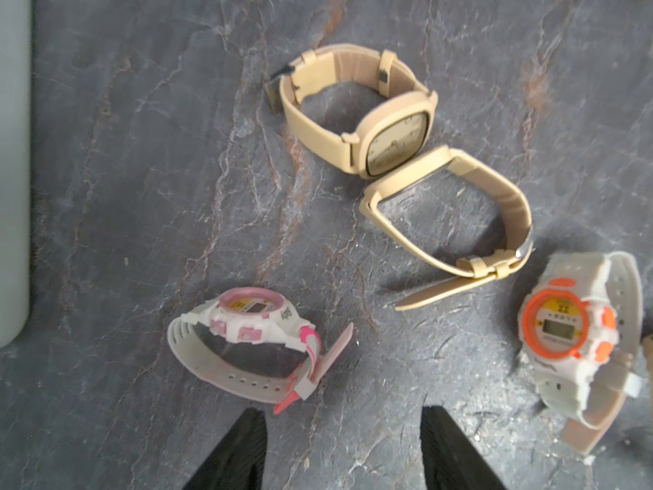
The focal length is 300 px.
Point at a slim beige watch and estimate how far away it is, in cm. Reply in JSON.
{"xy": [477, 270], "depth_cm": 11.8}
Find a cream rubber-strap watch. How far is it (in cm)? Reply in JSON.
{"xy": [388, 137], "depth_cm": 11.1}
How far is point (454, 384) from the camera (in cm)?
13.5
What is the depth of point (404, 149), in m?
0.123
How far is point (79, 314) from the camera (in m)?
0.148
